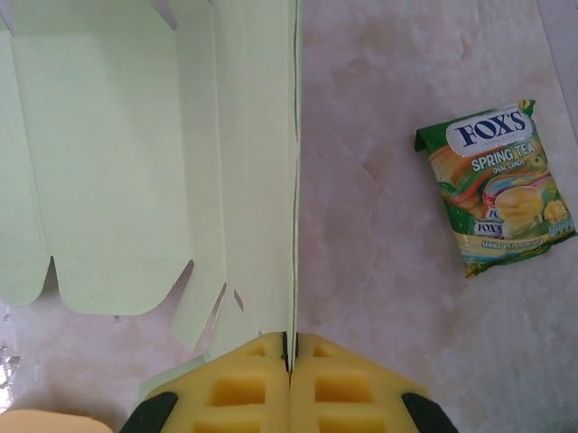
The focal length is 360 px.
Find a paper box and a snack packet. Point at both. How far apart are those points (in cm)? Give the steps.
Paper box: pixel (149, 115), depth ≈ 21.9 cm
Snack packet: pixel (508, 214), depth ≈ 32.0 cm
Gap across the image ≈ 29.2 cm
Depth gap = 32.0 - 21.9 = 10.1 cm
Distance = sqrt(gap across the image^2 + depth gap^2) = sqrt(29.2^2 + 10.1^2) = 30.9 cm
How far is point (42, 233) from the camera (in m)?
0.23
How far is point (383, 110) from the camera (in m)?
0.33
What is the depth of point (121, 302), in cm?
23.8
